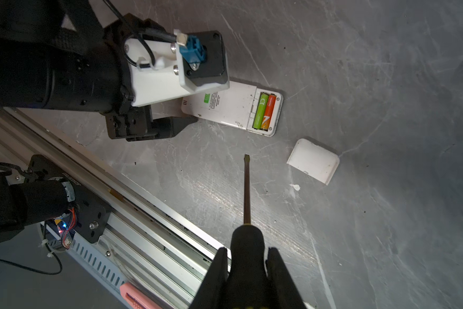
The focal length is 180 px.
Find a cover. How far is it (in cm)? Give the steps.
Location: (312, 160)
Edges: (293, 148), (335, 171)
Size in pixels = sqrt((335 - 293)^2 + (171 - 148)^2) = 48 px
True size ≈ 5.9 cm
Depth = focal length * true size / size in pixels = 180 * 5.9 / 48 = 22.1 cm
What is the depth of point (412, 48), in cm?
20.7
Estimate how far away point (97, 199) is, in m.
0.31
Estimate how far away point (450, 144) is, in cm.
20.0
